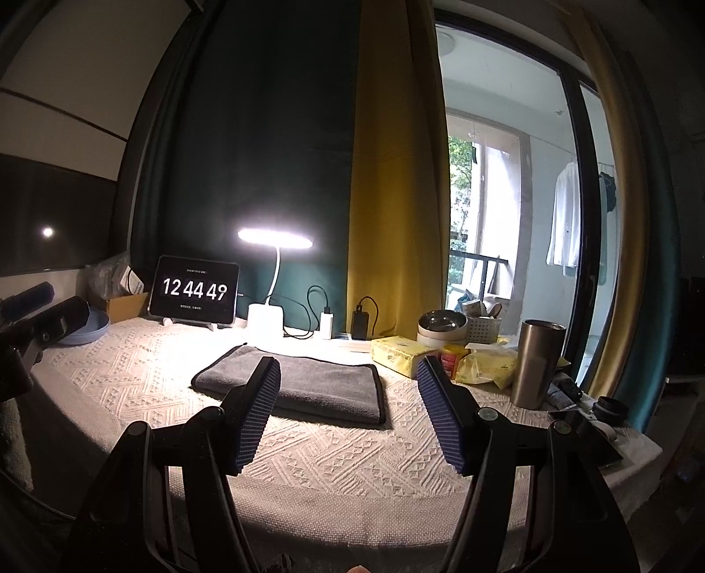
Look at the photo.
### Does the photo show a steel tumbler?
Yes.

### Tell me the distance between the camera and the towel. Roughly is fine. Tell me briefly.
Its depth is about 0.43 meters.

